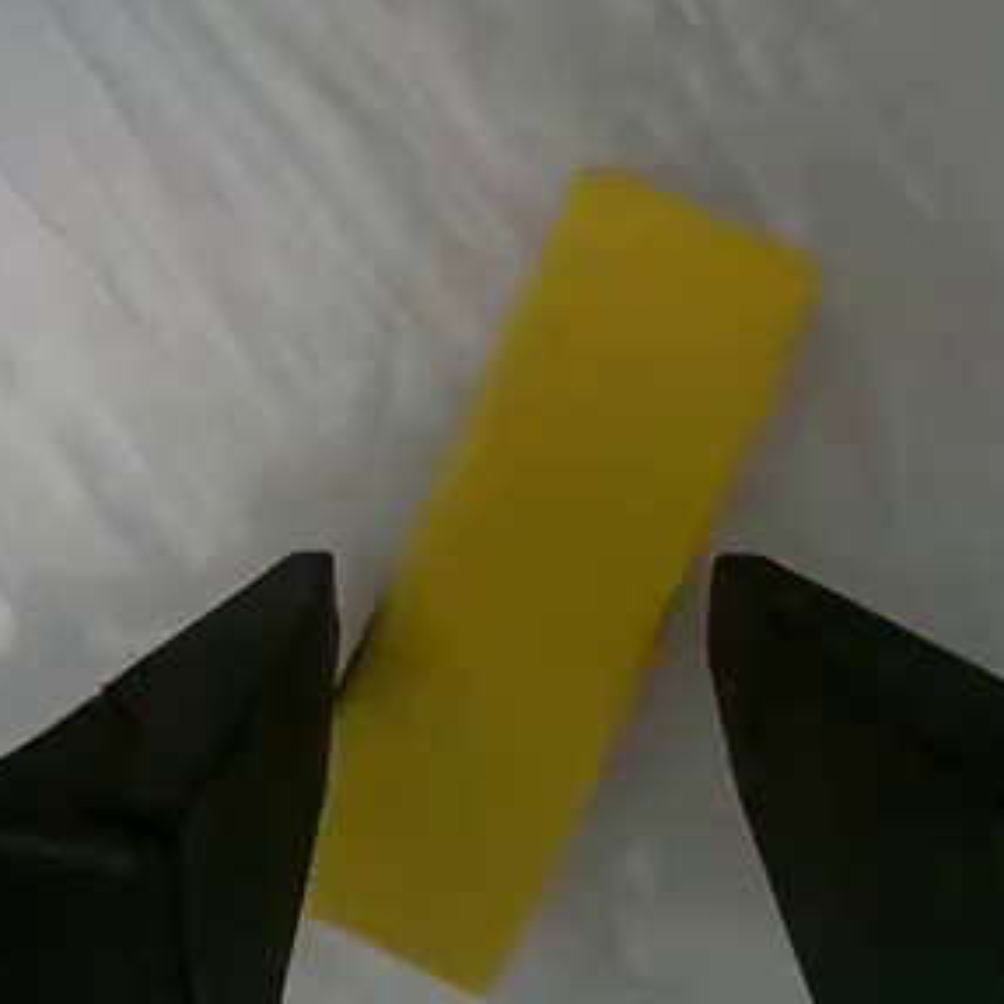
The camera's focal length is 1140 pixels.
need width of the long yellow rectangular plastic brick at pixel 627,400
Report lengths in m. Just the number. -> 0.024
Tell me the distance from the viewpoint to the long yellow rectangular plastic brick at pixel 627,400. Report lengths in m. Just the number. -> 0.107
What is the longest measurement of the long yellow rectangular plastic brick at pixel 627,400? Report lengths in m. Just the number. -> 0.075
